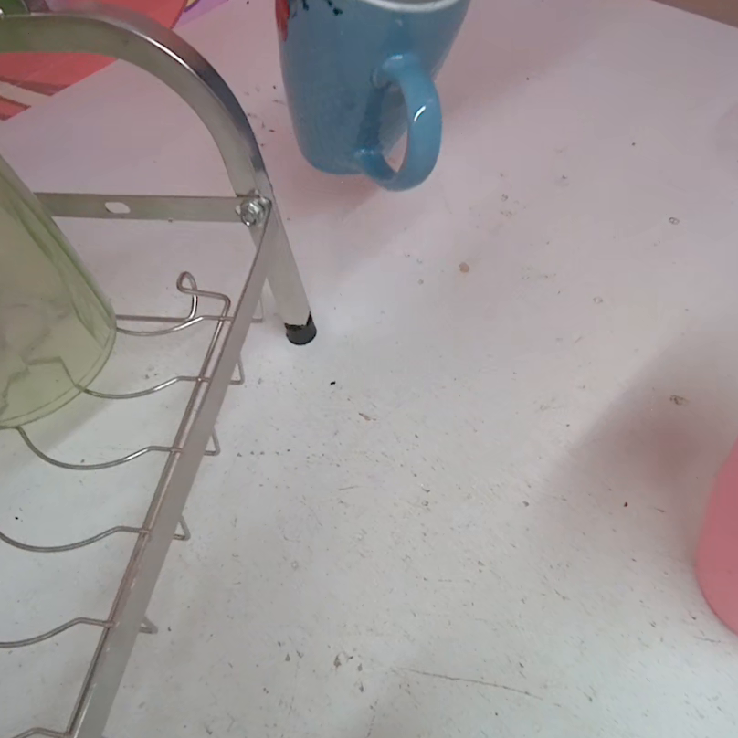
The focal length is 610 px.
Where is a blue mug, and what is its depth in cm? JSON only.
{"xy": [367, 15], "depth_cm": 23.2}
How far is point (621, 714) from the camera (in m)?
0.228
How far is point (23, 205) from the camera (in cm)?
21.8
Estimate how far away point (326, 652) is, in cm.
24.8
